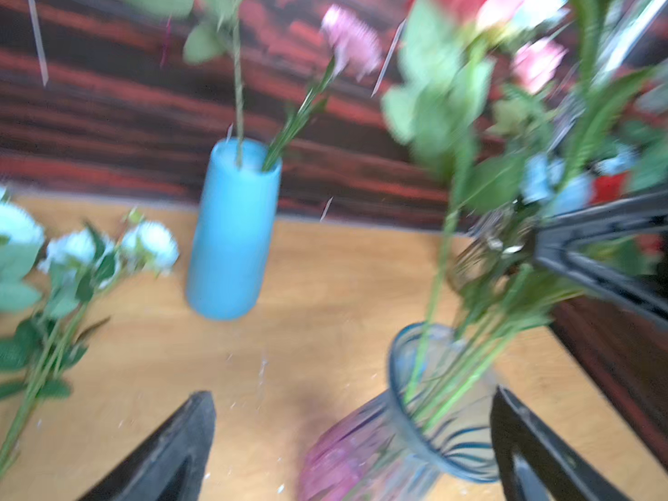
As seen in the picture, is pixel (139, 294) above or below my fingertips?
Above.
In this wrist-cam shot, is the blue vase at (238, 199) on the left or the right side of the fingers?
Left.
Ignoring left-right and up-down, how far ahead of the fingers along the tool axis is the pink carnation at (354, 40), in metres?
0.285 metres.
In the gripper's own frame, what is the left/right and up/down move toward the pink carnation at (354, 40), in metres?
0.009 metres right, 0.107 metres up.
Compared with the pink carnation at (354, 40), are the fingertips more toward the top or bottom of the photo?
Bottom.
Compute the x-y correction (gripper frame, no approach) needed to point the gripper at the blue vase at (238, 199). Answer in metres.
0.111 metres left, 0.030 metres down.
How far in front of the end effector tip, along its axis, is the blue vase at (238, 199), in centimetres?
23.8 centimetres.
